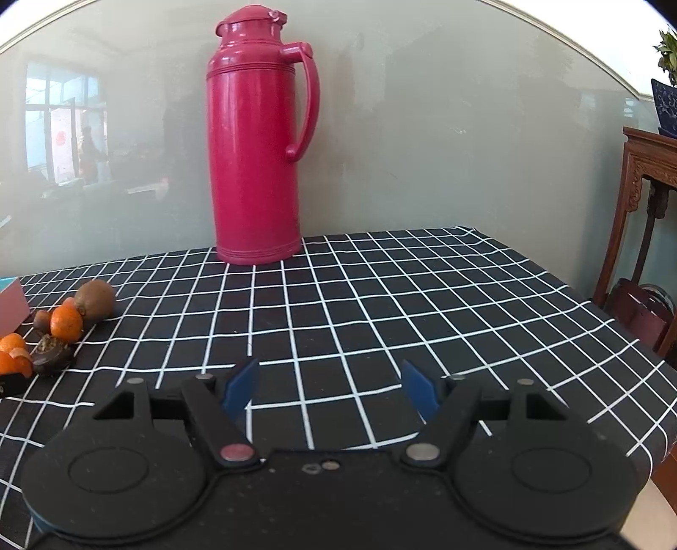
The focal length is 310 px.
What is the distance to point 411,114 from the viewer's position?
49.7 centimetres

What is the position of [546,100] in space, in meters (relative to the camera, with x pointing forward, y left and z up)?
(0.518, -0.513, 0.443)

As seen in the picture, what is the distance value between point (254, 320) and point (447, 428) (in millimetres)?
264

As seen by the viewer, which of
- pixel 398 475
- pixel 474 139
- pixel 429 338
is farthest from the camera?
pixel 474 139

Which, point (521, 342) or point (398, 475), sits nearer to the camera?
point (398, 475)

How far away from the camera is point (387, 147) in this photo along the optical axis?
518 millimetres

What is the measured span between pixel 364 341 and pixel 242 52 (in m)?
0.381

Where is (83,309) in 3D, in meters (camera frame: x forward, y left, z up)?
(0.264, 0.268, -0.024)

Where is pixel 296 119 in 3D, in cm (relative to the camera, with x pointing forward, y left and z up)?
(42.8, 5.2, 25.3)

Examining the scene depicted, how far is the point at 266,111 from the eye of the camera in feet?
1.167

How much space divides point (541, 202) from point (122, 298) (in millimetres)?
863

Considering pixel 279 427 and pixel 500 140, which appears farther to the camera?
pixel 500 140

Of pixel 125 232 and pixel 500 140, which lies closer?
pixel 125 232

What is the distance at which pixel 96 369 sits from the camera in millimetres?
224

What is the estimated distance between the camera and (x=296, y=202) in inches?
17.42

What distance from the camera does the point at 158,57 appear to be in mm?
365

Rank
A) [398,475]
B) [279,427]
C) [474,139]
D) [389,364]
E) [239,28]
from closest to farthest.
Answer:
1. [398,475]
2. [279,427]
3. [389,364]
4. [239,28]
5. [474,139]

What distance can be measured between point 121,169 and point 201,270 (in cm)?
26.0

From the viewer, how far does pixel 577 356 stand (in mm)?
228

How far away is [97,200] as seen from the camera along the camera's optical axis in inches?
17.48

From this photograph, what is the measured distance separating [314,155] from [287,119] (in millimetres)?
129

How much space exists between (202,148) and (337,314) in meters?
0.366

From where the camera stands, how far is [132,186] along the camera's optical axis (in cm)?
45.3
